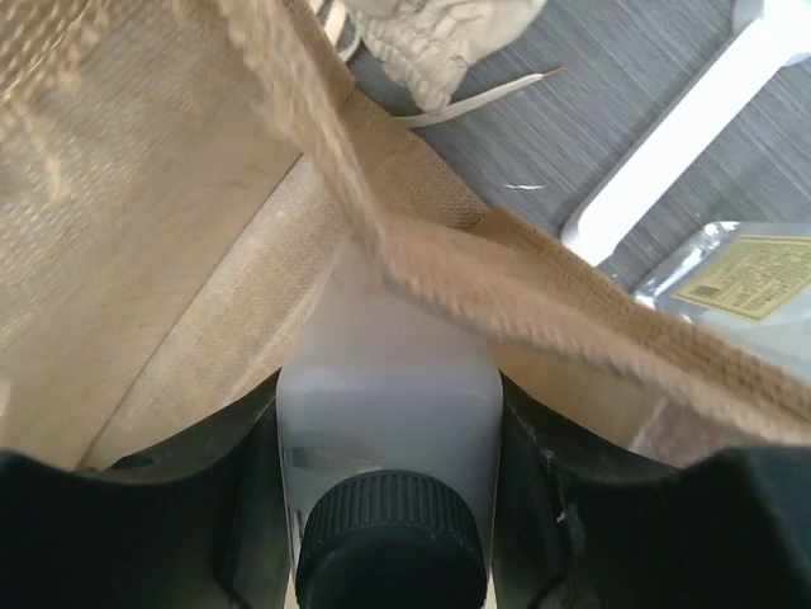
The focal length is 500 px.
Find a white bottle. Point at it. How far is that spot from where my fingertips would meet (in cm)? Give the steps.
Where the fingertips would meet: pixel (391, 370), depth ≈ 14.9 cm
White bottle: pixel (389, 390), depth ≈ 9.5 cm
Forward = object depth - fingertip depth = 9.5 - 14.9 = -5.4 cm
Right of the fingertips ≈ 0.0 cm
Down from the fingertips ≈ -0.3 cm
Distance = sqrt(forward^2 + right^2 + down^2) = sqrt((-5.4)^2 + 0.0^2 + (-0.3)^2) = 5.4 cm
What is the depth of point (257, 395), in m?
0.11
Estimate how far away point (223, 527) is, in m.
0.08
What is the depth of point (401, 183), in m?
0.30
